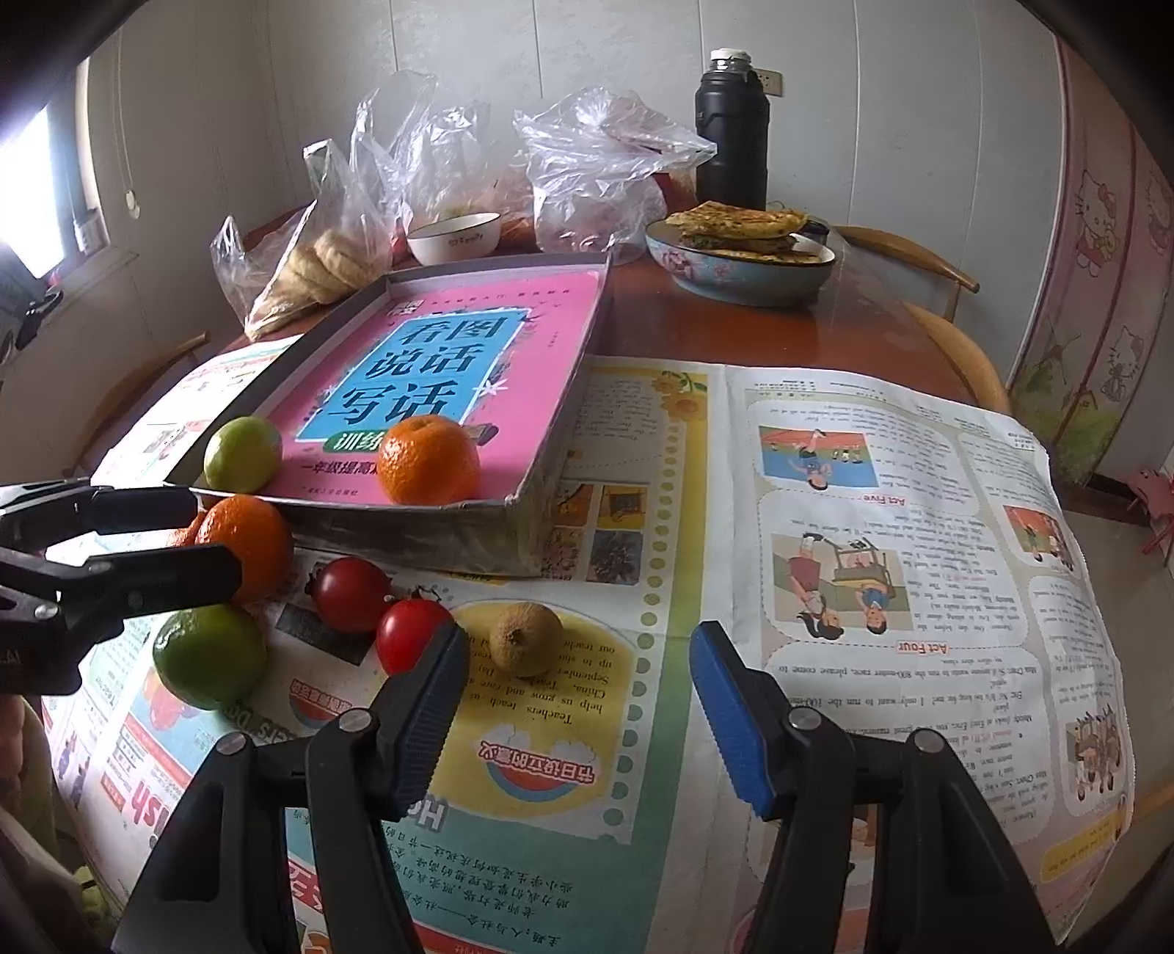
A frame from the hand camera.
**Question:** Could you tell me the width of the brown fruit (inches)?
**Answer:** 0.9

**Question:** If you stretched a string from the tomato @ x=412, y=632 straight to the brown fruit @ x=525, y=637, how long would it be (inches)?
**Answer:** 1.4

